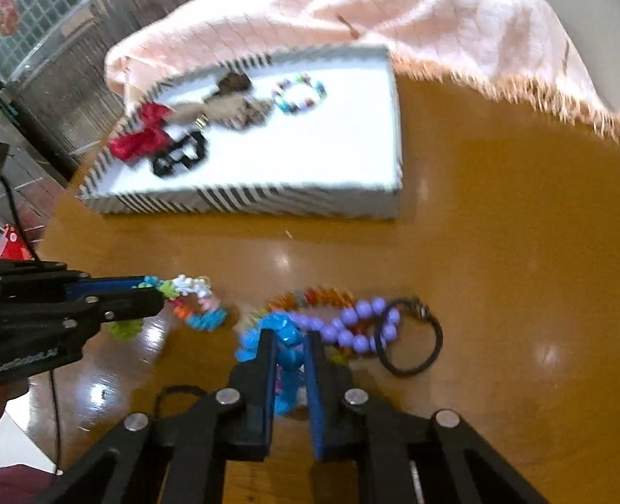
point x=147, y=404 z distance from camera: 6.7 in
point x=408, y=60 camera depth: 12.2 in
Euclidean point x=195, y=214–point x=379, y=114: 7.8 in
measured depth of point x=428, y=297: 6.9 in
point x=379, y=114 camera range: 10.4 in
